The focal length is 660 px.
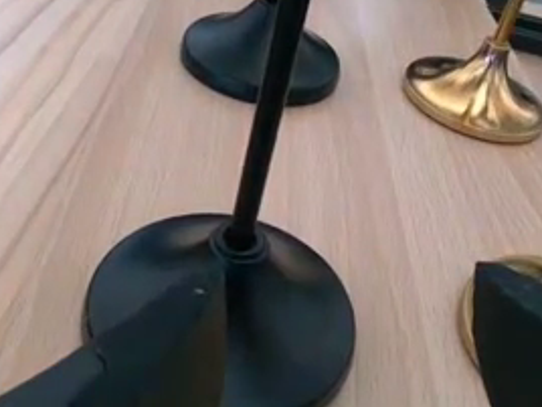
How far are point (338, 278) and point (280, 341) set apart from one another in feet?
0.10

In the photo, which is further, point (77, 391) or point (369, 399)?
point (369, 399)

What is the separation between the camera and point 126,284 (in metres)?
0.17

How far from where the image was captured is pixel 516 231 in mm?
228

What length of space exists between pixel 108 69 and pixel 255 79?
1.050ft

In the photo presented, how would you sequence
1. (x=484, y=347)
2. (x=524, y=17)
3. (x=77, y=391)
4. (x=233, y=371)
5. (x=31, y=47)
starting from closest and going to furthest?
1. (x=77, y=391)
2. (x=484, y=347)
3. (x=233, y=371)
4. (x=31, y=47)
5. (x=524, y=17)

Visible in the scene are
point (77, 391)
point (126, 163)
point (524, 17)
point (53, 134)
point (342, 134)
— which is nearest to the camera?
point (77, 391)

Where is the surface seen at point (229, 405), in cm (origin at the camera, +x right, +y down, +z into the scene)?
(-0.9, 4.5, 14.8)

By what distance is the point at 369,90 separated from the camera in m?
0.29

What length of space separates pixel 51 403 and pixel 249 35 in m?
0.23

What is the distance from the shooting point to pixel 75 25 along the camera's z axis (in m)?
0.59

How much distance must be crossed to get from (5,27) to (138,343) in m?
0.56

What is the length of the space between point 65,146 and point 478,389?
357 millimetres

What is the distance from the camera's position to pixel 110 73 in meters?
0.54

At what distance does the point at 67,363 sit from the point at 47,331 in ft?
0.33

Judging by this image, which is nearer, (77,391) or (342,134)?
(77,391)

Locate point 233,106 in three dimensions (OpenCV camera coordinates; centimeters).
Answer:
(-1.5, -3.8, 25.8)

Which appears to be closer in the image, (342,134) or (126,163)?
(126,163)

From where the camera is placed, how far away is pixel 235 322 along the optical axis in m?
0.16

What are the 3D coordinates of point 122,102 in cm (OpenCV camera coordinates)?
(-5.5, -3.8, 24.5)

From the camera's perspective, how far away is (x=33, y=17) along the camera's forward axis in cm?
59.0

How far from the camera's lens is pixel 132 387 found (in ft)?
0.21

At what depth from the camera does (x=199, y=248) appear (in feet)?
0.57
